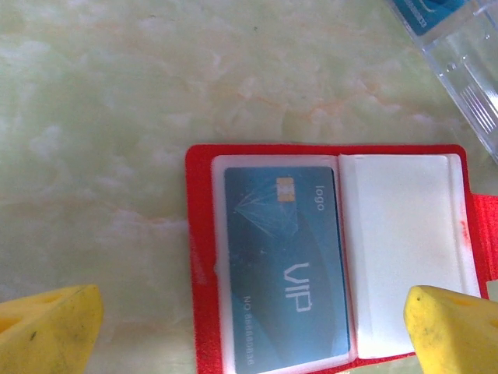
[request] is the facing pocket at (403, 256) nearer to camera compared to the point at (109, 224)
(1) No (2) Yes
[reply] 1
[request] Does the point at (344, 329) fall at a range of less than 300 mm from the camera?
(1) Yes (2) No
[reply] 1
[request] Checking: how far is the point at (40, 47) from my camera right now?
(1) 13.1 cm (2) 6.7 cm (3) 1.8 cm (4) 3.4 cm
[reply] 1
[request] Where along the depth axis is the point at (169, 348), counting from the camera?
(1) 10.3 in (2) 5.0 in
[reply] 2
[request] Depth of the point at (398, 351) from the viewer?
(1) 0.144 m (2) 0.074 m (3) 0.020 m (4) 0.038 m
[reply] 1
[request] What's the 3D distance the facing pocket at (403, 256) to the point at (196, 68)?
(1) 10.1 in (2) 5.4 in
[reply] 2
